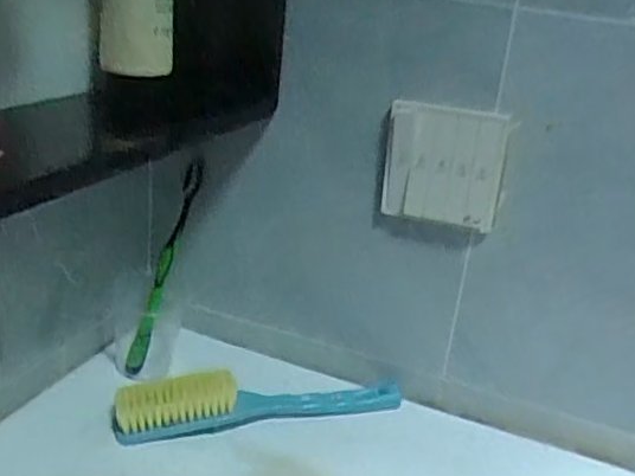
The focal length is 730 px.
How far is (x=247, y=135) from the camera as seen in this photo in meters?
0.579

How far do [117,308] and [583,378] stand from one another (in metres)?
0.382

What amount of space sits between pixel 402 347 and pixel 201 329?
0.191m

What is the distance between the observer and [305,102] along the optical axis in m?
0.598

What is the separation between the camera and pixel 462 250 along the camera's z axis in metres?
0.561

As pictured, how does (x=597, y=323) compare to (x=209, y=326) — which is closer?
(x=597, y=323)

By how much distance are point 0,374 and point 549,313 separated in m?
0.412

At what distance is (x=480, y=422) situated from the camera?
0.601 metres

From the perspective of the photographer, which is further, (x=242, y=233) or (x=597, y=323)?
(x=242, y=233)

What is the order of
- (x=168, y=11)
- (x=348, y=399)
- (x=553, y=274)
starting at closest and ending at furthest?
(x=168, y=11)
(x=553, y=274)
(x=348, y=399)

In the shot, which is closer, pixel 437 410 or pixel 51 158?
pixel 51 158

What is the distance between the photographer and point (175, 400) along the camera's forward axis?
54.9cm

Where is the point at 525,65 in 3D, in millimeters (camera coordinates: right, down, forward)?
(144, -119, 504)

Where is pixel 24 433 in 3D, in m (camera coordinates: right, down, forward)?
(-0.215, 0.144, 0.536)

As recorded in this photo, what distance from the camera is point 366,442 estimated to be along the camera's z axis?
1.890 ft

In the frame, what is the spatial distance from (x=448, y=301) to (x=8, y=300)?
0.332 metres

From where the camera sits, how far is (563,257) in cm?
53.9

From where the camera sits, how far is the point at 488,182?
21.06 inches

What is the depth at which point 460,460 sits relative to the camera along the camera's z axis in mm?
563

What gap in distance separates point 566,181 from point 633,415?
0.629 feet

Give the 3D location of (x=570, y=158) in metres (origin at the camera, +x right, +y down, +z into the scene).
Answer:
(0.179, -0.056, 0.515)

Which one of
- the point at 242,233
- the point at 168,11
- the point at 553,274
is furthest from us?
the point at 242,233

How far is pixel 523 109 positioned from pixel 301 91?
0.571 feet
